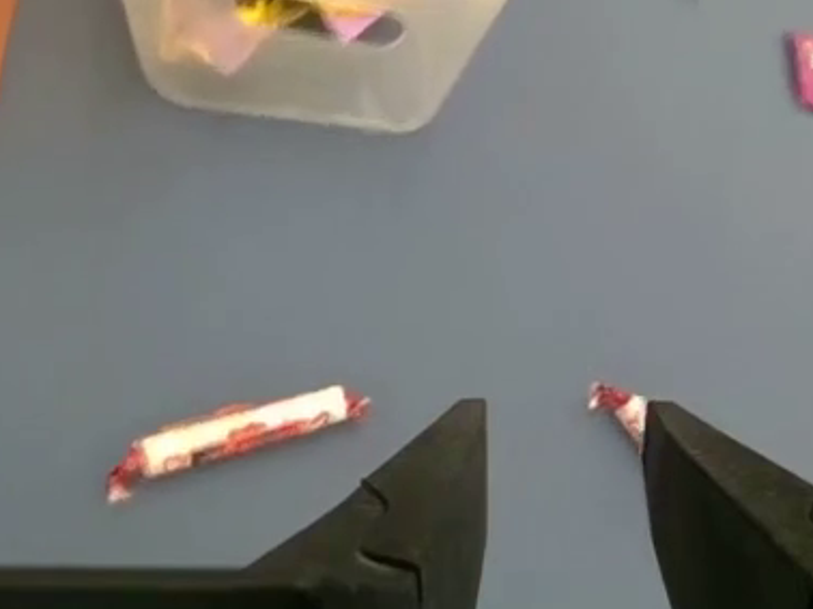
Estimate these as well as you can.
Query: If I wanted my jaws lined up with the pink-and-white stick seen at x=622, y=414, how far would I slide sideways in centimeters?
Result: 3.6 centimeters to the right
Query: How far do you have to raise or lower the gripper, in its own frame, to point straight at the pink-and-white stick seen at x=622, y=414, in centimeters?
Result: 8.3 centimeters down
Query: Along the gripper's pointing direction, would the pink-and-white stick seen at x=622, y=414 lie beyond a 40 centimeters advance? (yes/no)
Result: No
